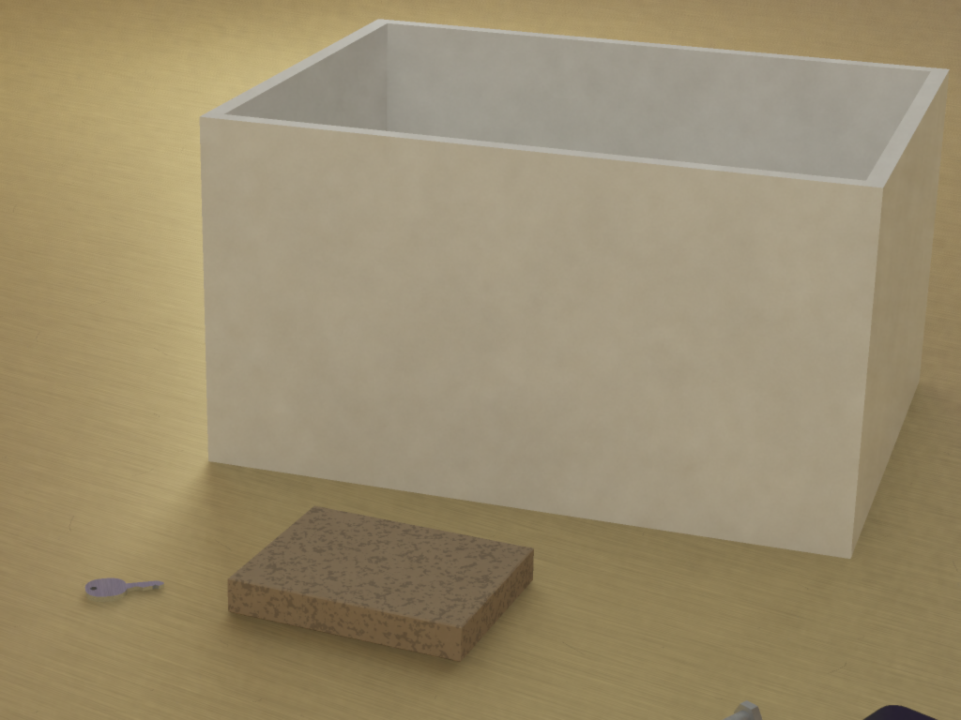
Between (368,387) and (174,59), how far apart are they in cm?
116.3

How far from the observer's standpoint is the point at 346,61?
4.850 feet

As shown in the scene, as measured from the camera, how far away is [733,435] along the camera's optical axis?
1.252 metres

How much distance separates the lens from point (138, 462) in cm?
136.3

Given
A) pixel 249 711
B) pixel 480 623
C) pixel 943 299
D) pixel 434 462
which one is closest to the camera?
pixel 249 711

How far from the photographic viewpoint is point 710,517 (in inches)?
50.13

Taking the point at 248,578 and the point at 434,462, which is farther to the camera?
the point at 434,462

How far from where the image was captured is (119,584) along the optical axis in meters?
1.199

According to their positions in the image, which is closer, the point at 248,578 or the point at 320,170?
the point at 248,578

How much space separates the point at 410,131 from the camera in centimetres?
156.7

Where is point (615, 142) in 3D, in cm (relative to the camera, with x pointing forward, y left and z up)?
(152.2, -9.3, 15.0)

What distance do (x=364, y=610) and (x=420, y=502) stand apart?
0.180 meters

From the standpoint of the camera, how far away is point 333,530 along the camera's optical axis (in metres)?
1.228

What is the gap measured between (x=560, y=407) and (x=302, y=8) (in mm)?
1475

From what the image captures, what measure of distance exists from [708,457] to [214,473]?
30.7cm

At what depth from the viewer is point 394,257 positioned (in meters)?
1.281

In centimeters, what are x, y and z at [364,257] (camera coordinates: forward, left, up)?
(128.7, 6.8, 6.0)

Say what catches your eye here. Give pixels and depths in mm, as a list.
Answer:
- box (383, 582): 1168 mm
